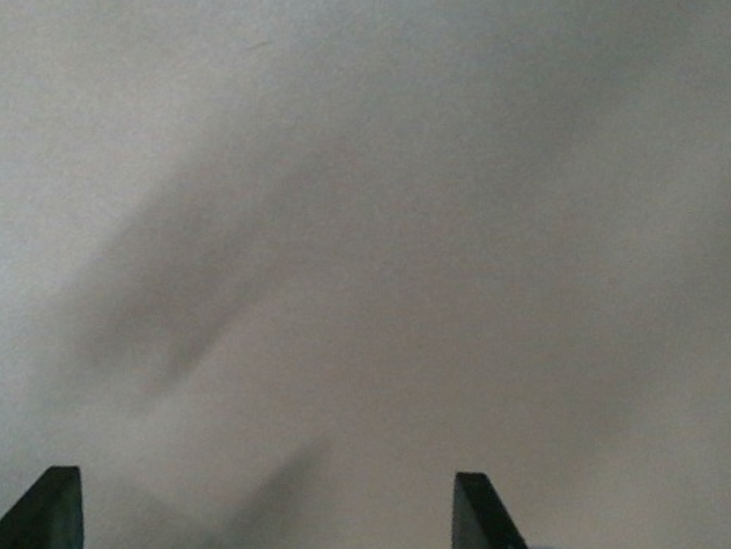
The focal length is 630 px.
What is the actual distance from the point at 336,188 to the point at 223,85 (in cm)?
4.7

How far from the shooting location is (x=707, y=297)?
263 millimetres

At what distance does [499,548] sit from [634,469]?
6.79 inches

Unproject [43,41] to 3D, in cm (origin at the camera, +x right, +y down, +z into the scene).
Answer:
(-8.9, -6.5, 16.6)

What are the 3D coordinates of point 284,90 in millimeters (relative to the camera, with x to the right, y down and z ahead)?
(-25, -56, 191)

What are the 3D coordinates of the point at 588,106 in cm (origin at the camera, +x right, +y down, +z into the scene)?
(7.8, -5.9, 22.8)

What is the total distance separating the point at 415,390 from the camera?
0.227 meters

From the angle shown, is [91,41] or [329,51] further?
[329,51]

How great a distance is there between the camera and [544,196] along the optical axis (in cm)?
22.9

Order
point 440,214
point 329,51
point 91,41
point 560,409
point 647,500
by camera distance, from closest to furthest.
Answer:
point 91,41
point 329,51
point 440,214
point 560,409
point 647,500

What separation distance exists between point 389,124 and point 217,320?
84 millimetres

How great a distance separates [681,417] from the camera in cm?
27.1

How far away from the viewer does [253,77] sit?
0.187 metres

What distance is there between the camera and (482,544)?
0.127 metres

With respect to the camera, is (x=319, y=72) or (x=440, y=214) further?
(x=440, y=214)

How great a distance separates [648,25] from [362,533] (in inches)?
8.21

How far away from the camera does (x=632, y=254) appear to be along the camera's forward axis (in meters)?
0.247

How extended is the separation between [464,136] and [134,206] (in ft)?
0.360

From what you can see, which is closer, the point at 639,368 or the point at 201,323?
the point at 201,323

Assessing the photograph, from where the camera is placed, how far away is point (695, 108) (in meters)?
0.243

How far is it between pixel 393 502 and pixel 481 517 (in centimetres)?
10.8

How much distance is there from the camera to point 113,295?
0.185 metres

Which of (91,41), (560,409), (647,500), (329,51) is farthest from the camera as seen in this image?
(647,500)
